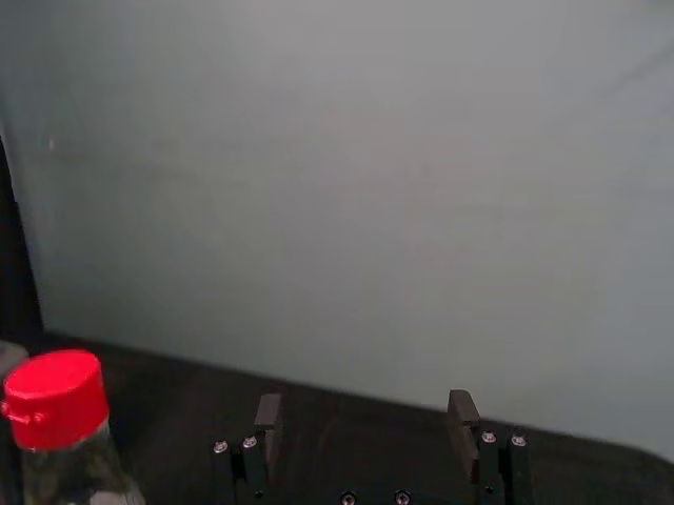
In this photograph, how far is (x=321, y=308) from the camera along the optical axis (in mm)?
720

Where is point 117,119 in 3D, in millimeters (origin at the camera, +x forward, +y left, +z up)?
(692, 368, 226)

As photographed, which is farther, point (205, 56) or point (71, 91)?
point (71, 91)

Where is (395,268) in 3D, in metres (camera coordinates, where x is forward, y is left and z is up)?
(0.669, -0.095, -0.025)

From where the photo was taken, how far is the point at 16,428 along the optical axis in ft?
0.463

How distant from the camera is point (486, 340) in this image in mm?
673

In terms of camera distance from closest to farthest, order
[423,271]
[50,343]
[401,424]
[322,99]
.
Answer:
[401,424], [50,343], [322,99], [423,271]

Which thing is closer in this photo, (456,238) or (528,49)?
(528,49)

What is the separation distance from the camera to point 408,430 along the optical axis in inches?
14.62

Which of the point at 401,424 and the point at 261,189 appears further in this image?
the point at 261,189

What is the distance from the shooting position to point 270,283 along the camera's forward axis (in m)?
0.726

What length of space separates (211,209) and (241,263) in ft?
0.347

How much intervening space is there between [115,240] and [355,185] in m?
0.465

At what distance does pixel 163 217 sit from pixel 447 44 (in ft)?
1.749

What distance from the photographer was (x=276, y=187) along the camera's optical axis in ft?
2.198

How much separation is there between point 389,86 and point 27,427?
1.859 feet

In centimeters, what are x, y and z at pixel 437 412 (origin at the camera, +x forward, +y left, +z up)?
(39.5, -9.7, -15.3)

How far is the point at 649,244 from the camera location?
1.894ft

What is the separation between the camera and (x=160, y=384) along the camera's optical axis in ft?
1.337

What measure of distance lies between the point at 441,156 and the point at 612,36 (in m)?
0.249

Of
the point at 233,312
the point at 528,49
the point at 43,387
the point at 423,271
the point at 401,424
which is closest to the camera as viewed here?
the point at 43,387

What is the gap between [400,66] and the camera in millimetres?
577

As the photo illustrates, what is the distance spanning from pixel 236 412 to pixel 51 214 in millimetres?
641
